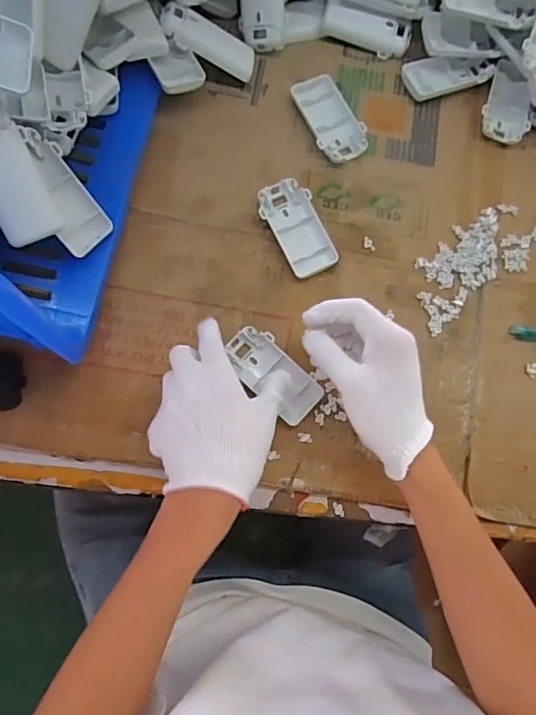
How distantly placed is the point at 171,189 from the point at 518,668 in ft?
1.63

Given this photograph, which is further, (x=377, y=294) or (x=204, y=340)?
(x=377, y=294)

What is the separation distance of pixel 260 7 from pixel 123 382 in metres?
0.39

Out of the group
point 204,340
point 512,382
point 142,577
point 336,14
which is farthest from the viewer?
point 336,14

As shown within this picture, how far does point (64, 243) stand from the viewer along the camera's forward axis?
0.41 meters

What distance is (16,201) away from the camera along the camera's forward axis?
14.87 inches

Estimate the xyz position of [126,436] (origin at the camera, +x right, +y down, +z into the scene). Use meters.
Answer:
(-0.127, 0.071, 0.429)

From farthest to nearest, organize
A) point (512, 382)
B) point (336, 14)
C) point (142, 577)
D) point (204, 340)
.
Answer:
point (336, 14) > point (512, 382) > point (204, 340) > point (142, 577)

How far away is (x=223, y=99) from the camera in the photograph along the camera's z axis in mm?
509

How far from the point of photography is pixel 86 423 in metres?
0.42

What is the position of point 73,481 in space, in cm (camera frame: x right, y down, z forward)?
(-17.1, 11.0, 42.0)

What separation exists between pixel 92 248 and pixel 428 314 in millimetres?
312

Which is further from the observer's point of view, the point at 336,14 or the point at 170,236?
the point at 336,14

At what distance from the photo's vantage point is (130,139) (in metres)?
0.47

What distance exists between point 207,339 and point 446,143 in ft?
1.08

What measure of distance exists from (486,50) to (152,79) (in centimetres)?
33.8

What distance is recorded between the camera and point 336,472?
1.418 feet

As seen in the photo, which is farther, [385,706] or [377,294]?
[377,294]

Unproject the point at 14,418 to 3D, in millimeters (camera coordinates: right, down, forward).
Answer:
(-221, 54, 421)

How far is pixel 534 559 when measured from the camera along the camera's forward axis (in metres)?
0.57

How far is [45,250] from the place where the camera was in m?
0.41

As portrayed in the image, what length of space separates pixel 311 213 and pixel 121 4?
0.24 m

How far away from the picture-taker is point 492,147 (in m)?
0.52
